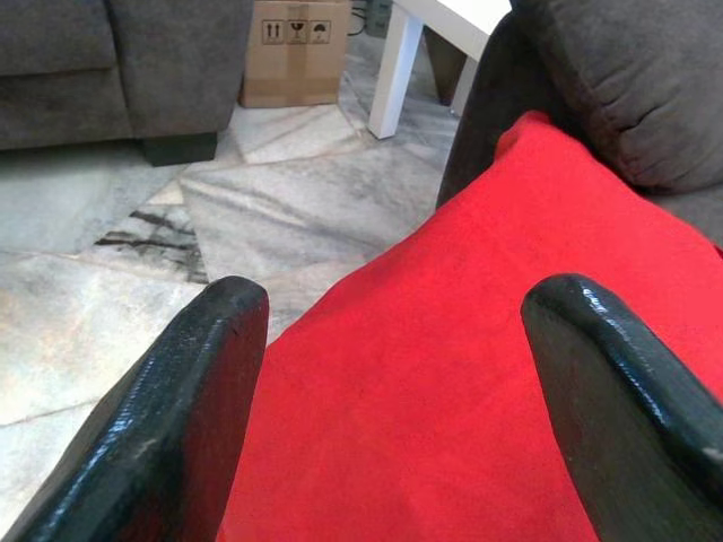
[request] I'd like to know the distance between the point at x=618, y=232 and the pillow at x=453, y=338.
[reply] Around 5.4 inches
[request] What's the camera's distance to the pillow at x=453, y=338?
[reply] Around 13.2 inches
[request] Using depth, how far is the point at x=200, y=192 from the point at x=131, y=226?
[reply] Around 5.4 inches
